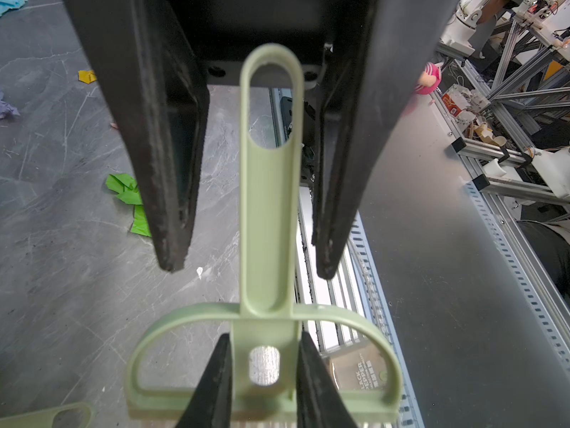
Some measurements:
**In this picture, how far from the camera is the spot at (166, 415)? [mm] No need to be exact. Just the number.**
91

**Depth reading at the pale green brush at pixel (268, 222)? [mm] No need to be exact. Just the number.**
78

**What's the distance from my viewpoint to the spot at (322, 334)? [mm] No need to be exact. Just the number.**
308

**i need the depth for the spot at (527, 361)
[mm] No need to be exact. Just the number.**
421

